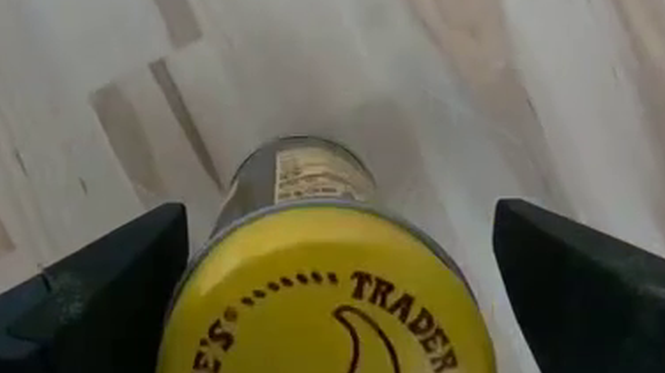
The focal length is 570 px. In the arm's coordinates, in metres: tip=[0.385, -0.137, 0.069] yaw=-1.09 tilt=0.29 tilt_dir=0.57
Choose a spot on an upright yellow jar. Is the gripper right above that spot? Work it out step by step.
Upright yellow jar: pixel (324, 333)
Where the gripper would land: (337, 223)
Gap right in the picture ≈ -0.004 m
Gap up in the picture ≈ -0.007 m
Picture right, in the arm's axes = (cos(yaw), sin(yaw)) = (cos(-1.09), sin(-1.09)) = (0.462, -0.887)
Picture up, in the arm's axes = (-sin(yaw), cos(yaw)) = (0.887, 0.462)
Move = gap right · picture right + gap up · picture up = -0.004 · (0.462, -0.887) + (-0.007) · (0.887, 0.462) = (-0.008, 0.000) m
New position = tip + move = (0.385, -0.137) + (-0.008, 0.000) = (0.377, -0.137) m
Distance to move = √((-0.008)² + 0.000²) = 0.008 m
Lined up (within 0.02 m)? 0.008 < 0.02, so yes
